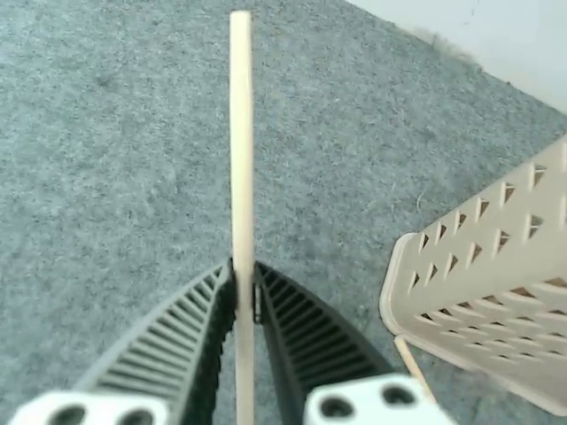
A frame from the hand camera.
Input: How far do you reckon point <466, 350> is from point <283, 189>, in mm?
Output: 140
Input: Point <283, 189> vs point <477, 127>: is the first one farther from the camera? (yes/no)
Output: No.
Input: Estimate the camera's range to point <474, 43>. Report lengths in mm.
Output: 367
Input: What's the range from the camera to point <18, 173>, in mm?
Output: 229
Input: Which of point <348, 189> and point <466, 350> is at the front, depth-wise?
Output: point <466, 350>
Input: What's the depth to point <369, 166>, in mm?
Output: 287
